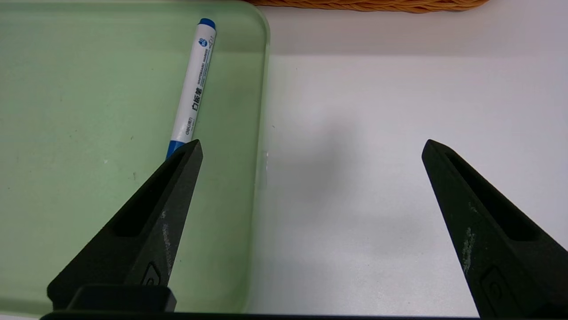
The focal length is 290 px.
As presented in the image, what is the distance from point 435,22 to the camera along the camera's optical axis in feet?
0.84

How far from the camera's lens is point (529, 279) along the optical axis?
6.7 centimetres

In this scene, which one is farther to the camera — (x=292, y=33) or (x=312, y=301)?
(x=292, y=33)

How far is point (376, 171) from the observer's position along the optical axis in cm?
23.3

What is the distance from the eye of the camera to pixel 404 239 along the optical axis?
0.726 ft

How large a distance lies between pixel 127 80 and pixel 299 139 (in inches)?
6.63

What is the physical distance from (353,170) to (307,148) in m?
0.04

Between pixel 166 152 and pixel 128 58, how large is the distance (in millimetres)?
103

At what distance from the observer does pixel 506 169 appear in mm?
226

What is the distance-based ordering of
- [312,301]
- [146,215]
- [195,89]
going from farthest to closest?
1. [195,89]
2. [312,301]
3. [146,215]

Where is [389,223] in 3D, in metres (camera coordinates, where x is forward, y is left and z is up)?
(0.224, -0.081, -0.047)

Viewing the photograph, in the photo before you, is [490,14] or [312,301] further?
[490,14]

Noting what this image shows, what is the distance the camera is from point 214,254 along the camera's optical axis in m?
0.23

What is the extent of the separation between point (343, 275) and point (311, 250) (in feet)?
0.10

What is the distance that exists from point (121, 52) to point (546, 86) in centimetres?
37.5

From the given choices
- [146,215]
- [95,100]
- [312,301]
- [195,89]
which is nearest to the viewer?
[146,215]

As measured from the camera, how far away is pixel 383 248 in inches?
8.71

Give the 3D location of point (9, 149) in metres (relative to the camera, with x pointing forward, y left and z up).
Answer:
(0.260, 0.251, 0.013)

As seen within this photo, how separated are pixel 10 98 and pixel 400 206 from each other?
364mm

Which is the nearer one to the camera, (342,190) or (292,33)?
(342,190)

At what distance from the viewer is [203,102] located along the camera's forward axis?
25.5 cm

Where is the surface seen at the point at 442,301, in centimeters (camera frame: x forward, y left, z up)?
(21.1, -11.5, -10.1)

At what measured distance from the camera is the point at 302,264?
0.22 m
